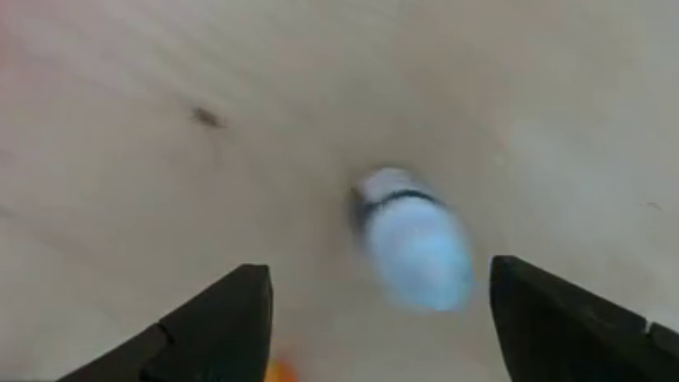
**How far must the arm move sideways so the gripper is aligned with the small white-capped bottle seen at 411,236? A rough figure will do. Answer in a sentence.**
The left/right displacement of the small white-capped bottle seen at 411,236 relative to the tool tip is 7 mm right.

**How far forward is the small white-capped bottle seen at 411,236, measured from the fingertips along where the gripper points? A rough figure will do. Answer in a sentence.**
To be level with the small white-capped bottle seen at 411,236, the gripper must still advance 10 mm.

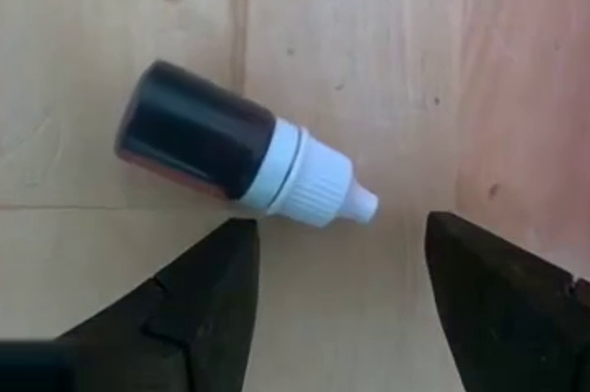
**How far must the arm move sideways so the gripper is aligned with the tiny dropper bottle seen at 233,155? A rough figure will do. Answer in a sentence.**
The left/right displacement of the tiny dropper bottle seen at 233,155 relative to the tool tip is 19 mm left.

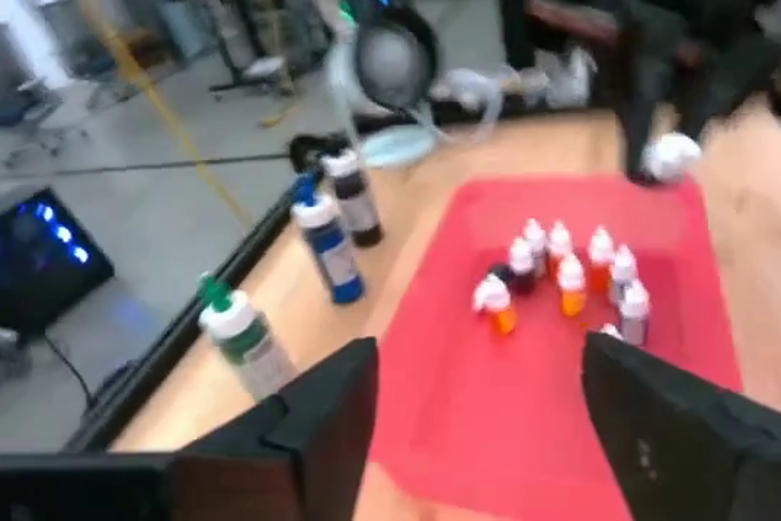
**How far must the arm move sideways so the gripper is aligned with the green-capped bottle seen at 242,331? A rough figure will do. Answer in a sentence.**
The left/right displacement of the green-capped bottle seen at 242,331 relative to the tool tip is 128 mm left.

